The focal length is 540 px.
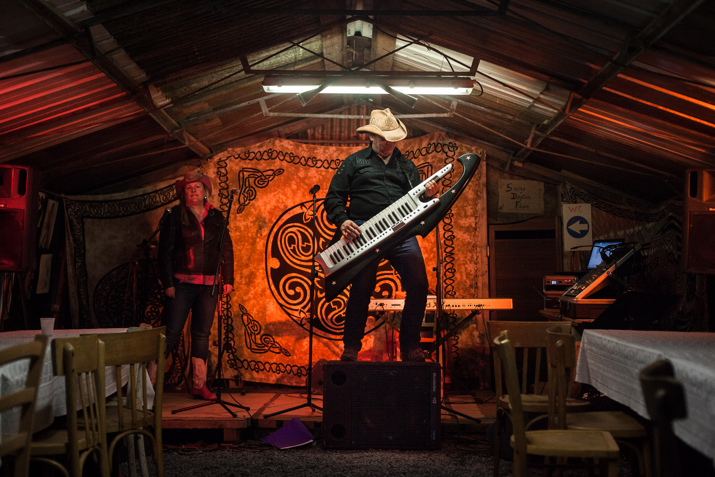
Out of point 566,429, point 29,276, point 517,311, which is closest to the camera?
point 566,429

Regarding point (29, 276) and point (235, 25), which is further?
point (29, 276)

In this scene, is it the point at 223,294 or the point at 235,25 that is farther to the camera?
the point at 223,294

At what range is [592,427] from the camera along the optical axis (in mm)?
2445

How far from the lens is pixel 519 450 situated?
2.09 m

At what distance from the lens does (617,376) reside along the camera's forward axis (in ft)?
8.05

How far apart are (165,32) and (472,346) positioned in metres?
4.09

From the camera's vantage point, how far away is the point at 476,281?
571 cm

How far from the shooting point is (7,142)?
12.7 ft

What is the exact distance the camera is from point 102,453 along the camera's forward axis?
2.31 metres

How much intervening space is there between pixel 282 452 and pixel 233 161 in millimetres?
3347

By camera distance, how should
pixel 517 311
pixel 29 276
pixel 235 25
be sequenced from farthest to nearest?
pixel 517 311
pixel 29 276
pixel 235 25

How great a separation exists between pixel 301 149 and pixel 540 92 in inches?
109

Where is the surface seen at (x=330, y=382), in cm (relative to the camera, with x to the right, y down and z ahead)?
(-18, 97, 359)

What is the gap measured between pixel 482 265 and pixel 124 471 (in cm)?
382

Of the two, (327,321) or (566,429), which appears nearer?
(566,429)

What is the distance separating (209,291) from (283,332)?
3.83ft

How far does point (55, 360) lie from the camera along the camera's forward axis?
7.07 ft

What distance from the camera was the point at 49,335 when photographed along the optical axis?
2.87 metres

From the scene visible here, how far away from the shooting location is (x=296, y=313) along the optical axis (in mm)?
5801

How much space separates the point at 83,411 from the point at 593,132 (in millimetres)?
4111

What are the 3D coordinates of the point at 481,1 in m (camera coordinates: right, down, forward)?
(0.79, -1.51, 3.41)

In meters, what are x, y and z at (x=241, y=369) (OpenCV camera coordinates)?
(-1.24, 1.40, 5.73)
